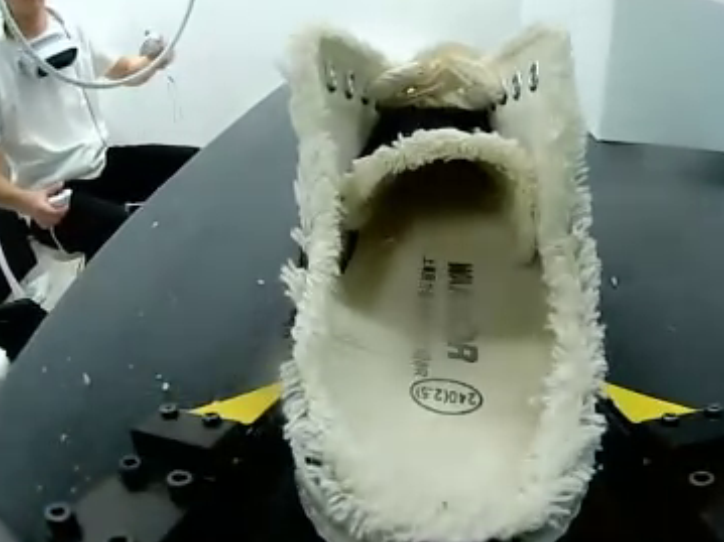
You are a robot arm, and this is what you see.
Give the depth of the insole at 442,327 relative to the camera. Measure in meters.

0.122

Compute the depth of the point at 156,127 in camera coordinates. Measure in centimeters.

158.2

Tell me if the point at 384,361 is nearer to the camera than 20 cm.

Yes

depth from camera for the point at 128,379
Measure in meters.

0.145

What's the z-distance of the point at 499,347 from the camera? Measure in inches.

4.4

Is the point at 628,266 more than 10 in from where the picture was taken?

No

